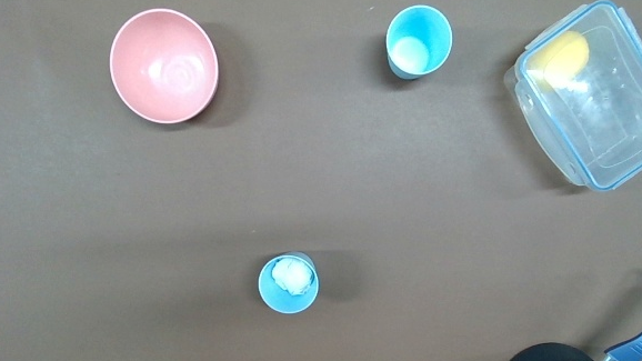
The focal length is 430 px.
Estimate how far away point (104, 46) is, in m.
0.57
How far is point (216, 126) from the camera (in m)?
0.59
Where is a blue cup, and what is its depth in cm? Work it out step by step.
Pixel: (420, 34)
Endpoints: (419, 6), (419, 77)
Size in pixels = 77 - 6 = 71 px
True size ≈ 8.6 cm
Distance from the camera = focal length × true size / size in pixels = 430 × 8.6 / 71 = 52.1 cm
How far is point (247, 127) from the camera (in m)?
0.59
